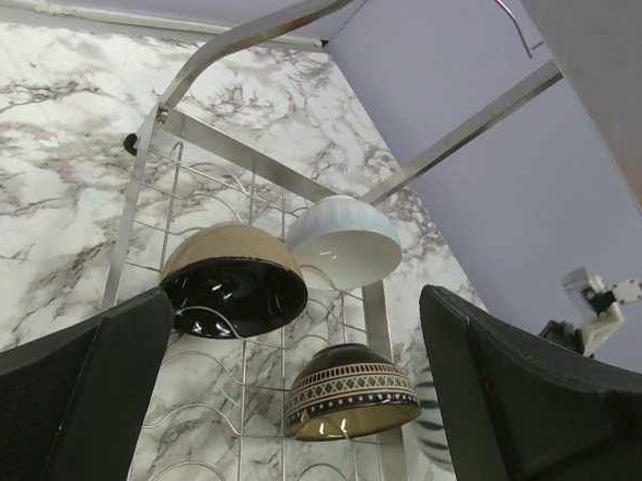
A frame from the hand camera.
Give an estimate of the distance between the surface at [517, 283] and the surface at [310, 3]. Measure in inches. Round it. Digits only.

27

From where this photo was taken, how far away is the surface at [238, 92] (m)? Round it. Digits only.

0.58

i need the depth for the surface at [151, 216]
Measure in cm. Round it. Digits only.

40

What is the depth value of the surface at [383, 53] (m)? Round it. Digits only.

0.83

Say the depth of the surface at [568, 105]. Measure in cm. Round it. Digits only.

69

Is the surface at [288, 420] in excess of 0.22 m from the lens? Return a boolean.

true

